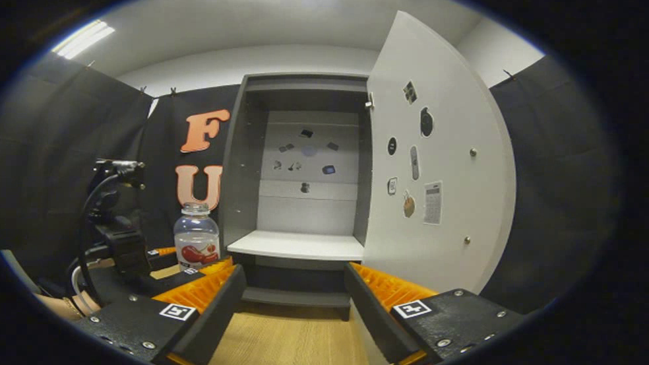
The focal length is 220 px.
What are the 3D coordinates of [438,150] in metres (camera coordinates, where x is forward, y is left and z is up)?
(0.218, -0.135, 0.042)

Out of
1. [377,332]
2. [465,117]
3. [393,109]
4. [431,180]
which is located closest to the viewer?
[377,332]

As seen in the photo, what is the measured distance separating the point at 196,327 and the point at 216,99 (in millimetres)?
1239

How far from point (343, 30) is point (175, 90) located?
4.851 feet

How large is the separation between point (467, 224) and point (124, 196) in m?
1.34

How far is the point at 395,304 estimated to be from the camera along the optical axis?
3.44 inches

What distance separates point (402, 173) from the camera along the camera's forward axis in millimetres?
326

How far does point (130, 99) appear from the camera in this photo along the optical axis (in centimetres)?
71.8

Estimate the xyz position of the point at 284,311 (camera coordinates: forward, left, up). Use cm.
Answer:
(57.4, 11.6, -49.3)

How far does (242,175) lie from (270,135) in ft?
0.97

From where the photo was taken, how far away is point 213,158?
92.8cm

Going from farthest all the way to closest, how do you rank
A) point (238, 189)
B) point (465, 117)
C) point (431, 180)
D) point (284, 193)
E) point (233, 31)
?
point (233, 31)
point (284, 193)
point (238, 189)
point (431, 180)
point (465, 117)

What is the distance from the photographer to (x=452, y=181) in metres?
0.19

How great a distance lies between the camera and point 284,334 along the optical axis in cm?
44.2

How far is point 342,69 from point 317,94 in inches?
46.86

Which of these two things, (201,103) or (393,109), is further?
(201,103)

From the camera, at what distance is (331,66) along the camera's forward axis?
153.7cm

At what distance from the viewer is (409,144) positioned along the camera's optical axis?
0.991ft

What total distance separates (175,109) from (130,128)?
309 mm

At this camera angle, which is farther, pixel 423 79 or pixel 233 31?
pixel 233 31

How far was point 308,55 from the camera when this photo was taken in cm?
152.9

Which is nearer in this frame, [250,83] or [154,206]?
[250,83]

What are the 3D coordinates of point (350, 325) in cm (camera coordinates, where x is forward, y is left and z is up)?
(50.7, -10.2, -49.5)
